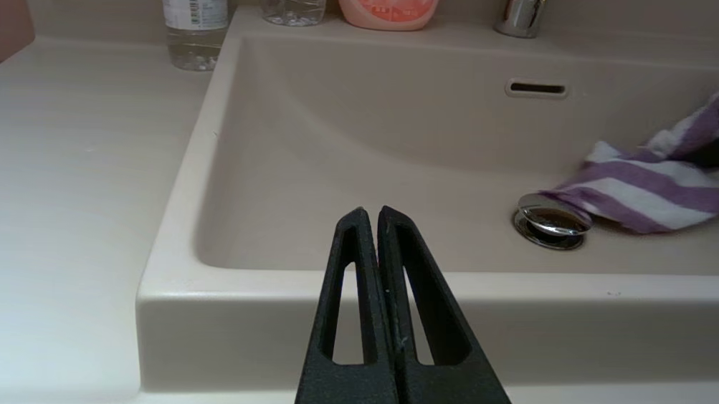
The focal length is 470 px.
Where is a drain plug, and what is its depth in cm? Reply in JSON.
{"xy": [552, 220], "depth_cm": 41.3}
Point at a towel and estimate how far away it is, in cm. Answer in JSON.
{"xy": [654, 191], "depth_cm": 40.3}
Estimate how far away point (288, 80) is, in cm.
43.0
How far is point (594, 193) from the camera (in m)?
0.417
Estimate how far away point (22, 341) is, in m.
0.215
